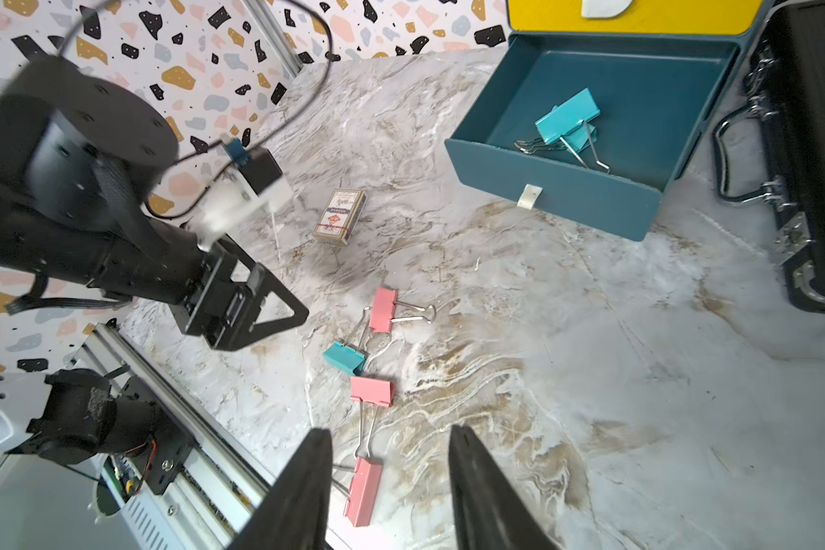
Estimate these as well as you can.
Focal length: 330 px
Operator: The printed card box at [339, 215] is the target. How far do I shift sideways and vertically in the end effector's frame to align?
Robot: left: 8.5 cm / down: 8.3 cm
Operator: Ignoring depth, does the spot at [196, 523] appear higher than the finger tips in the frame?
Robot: no
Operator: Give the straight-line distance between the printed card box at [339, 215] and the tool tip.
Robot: 43.0 cm
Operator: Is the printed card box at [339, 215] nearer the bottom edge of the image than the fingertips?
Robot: no
